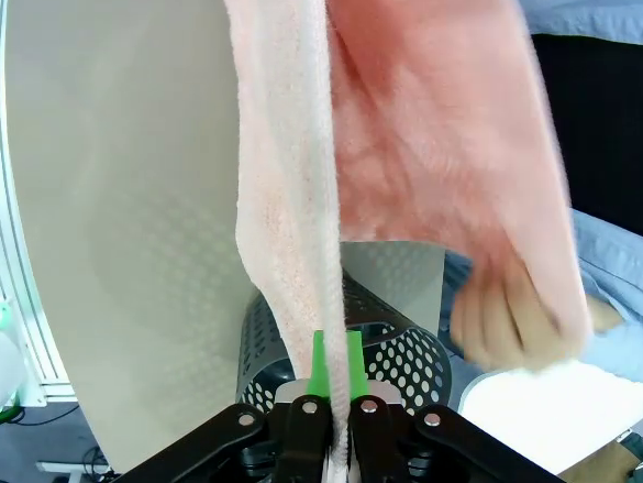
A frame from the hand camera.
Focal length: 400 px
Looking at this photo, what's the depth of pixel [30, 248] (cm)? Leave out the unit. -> 43
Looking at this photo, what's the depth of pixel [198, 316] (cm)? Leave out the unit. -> 52
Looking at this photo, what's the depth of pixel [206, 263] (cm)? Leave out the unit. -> 50
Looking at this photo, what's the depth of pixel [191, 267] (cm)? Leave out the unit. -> 50
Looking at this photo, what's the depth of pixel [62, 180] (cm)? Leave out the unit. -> 42
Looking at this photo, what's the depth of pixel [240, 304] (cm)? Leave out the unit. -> 53
